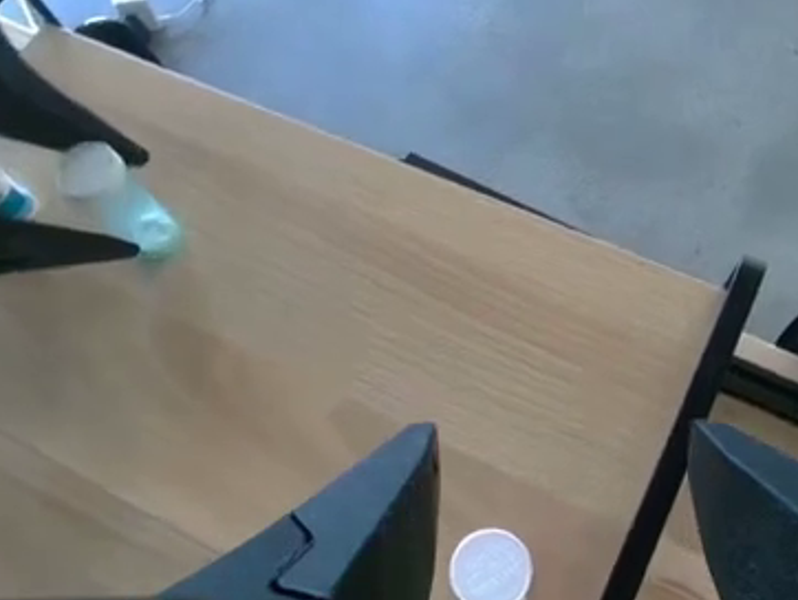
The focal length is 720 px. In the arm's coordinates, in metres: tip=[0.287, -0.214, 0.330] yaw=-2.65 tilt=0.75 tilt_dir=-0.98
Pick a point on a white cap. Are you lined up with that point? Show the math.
White cap: at (490, 565)
Spot straight below the gripper: (575, 551)
Error right in the picture ≈ -0.028 m
Error up in the picture ≈ -0.009 m
Picture right, in the arm's axes = (cos(yaw), sin(yaw)) = (cos(-2.65), sin(-2.65)) = (-0.882, -0.472)
Picture up, in the arm's axes = (-sin(yaw), cos(yaw)) = (0.472, -0.882)
Move = error right * picture right + error up * picture up = -0.028 * (-0.882, -0.472) + (-0.009) * (0.472, -0.882) = (0.020, 0.021) m
Target = tip + move = (0.287, -0.214) + (0.020, 0.021) = (0.307, -0.193) m
Distance to move = sqrt(0.020^2 + 0.021^2) = 0.029 m
Lined up (within 0.02 m)? 0.029 >= 0.02, so no
